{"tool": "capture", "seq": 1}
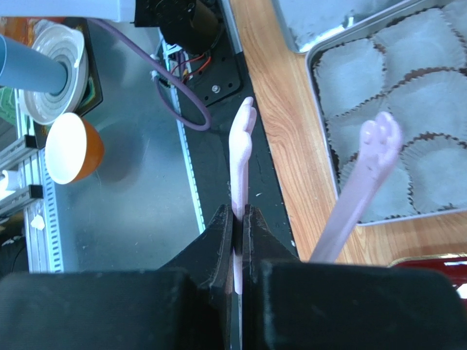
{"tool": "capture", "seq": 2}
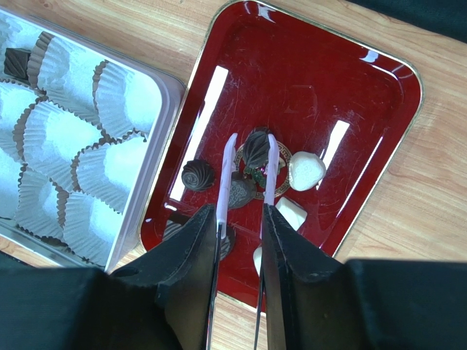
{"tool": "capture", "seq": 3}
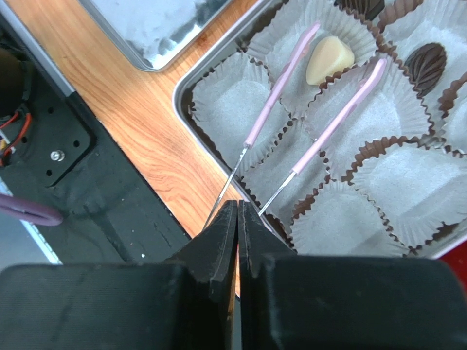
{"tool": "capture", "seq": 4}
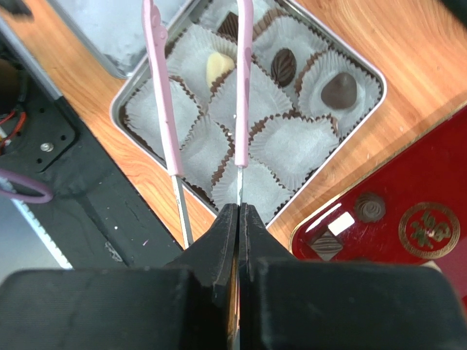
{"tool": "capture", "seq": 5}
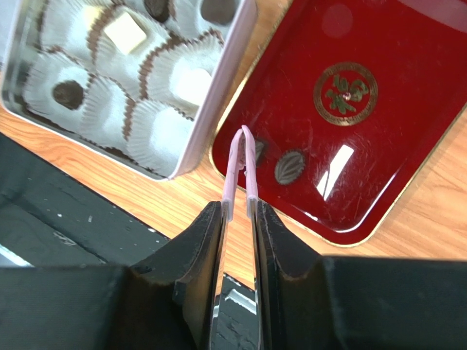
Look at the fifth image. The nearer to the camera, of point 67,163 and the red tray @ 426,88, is the red tray @ 426,88.
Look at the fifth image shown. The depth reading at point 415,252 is 0.288 metres.
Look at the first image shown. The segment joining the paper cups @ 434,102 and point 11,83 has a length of 0.596 metres.
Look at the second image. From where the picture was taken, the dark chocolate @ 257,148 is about 0.256 metres away.
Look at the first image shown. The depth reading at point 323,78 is 0.330 metres.
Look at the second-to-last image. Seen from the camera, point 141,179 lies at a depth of 0.346 metres.
